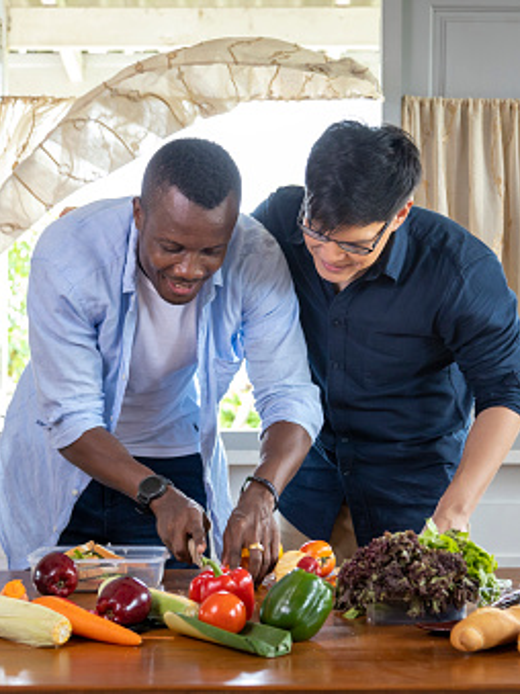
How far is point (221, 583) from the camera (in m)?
2.139
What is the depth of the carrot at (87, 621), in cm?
200.4
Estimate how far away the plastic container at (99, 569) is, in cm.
235.4
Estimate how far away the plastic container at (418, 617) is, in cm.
215.2
